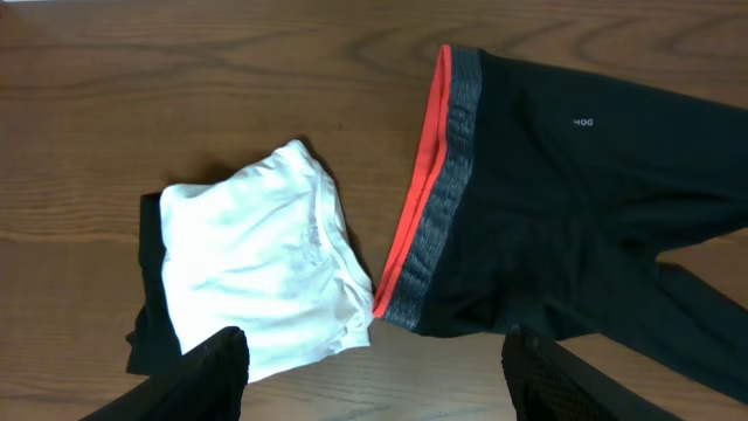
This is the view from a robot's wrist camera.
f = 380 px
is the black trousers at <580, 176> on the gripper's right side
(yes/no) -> yes
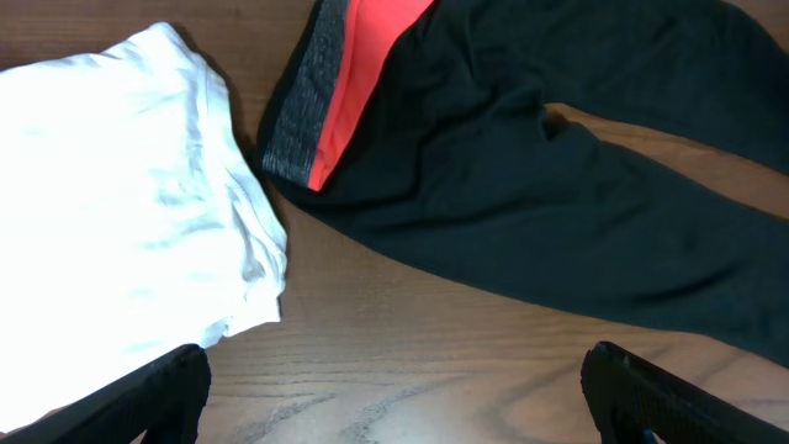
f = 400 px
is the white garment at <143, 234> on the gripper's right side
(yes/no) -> no
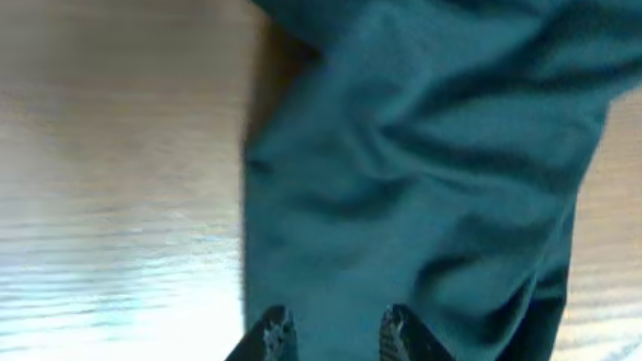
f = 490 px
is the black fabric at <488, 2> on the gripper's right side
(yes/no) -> yes
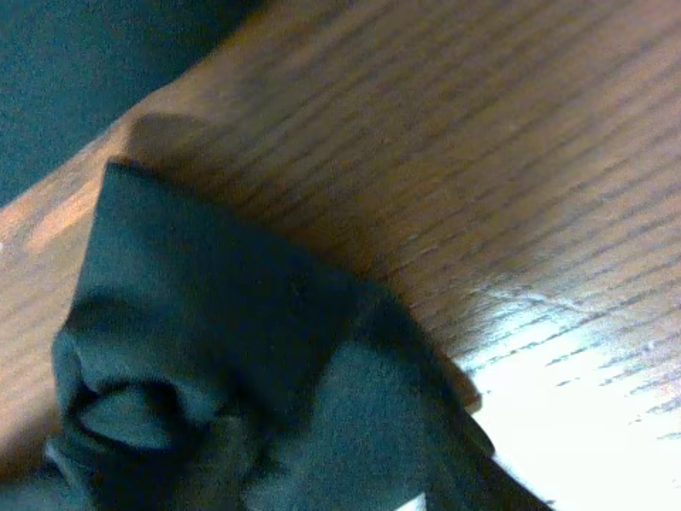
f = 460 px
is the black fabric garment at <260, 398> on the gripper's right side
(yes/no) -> no
